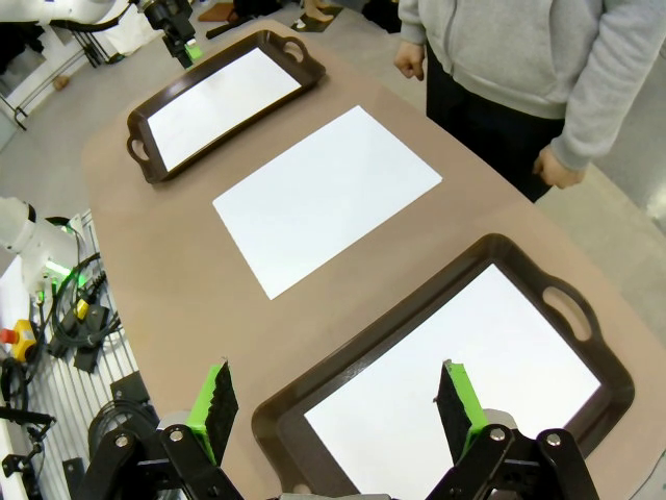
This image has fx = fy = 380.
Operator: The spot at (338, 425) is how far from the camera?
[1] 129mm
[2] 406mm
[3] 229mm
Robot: 2
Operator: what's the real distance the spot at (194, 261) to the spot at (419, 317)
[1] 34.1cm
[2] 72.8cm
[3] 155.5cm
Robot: 1
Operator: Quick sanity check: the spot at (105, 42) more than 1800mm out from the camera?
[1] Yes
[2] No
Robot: 1
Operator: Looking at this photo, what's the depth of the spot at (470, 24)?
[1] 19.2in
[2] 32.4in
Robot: 1
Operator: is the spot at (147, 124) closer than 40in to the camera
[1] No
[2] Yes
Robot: 2
